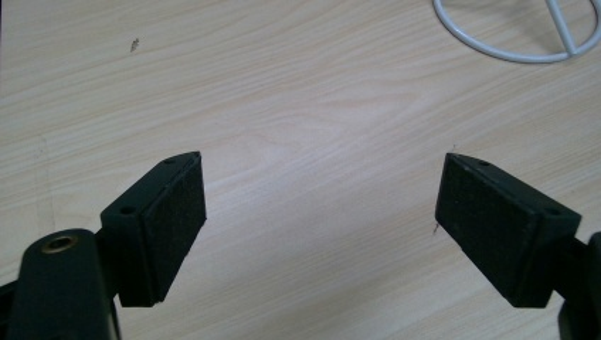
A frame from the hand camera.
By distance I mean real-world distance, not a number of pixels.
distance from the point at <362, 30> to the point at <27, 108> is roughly 27.6 centimetres
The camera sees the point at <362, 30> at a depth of 26.0 centimetres.
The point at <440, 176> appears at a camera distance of 20.3 centimetres.
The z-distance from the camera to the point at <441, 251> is 18.3 centimetres.
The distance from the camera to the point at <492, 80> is 23.4 centimetres.
